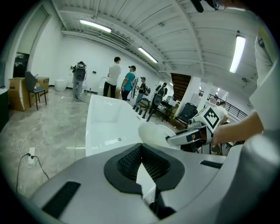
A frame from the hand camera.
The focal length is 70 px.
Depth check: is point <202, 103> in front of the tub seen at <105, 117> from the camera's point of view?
nope
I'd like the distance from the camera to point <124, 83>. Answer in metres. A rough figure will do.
Looks like 2.21 m.
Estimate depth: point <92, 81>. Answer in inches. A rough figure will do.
Approximately 100 in.
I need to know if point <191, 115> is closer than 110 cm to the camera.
nope
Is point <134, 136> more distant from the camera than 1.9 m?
nope
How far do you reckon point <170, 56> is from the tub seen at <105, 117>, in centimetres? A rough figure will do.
About 345 cm.
